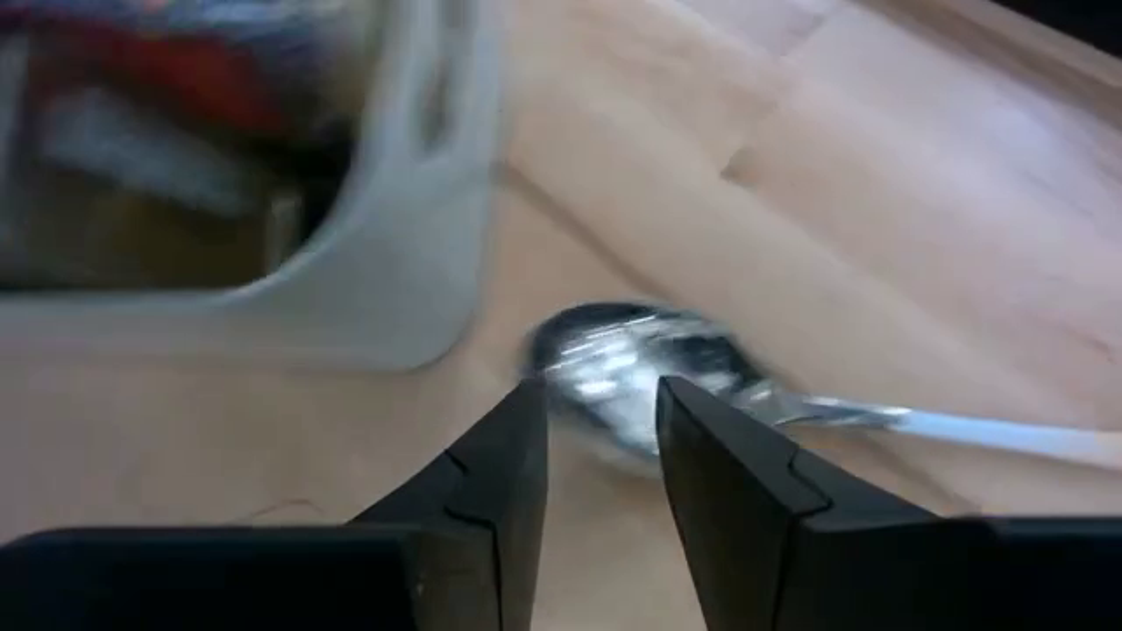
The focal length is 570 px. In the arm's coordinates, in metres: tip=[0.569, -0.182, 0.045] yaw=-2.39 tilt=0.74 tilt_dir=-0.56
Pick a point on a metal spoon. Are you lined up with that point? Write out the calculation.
Metal spoon: pixel (609, 344)
Where the gripper would land, going straight down: (632, 434)
Error right in the picture ≈ -0.005 m
Error up in the picture ≈ 0.021 m
Picture right, in the arm's axes = (cos(yaw), sin(yaw)) = (cos(-2.39), sin(-2.39)) = (-0.731, -0.683)
Picture up, in the arm's axes = (-sin(yaw), cos(yaw)) = (0.683, -0.731)
Move = error right × picture right + error up × picture up = -0.005 × (-0.731, -0.683) + 0.021 × (0.683, -0.731) = (0.018, -0.012) m
Target = tip + move = (0.569, -0.182) + (0.018, -0.012) = (0.587, -0.194) m
Distance to move = √(0.018² + (-0.012)²) = 0.022 m
Lined up (within 0.02 m)? 0.022 ≥ 0.02, so no
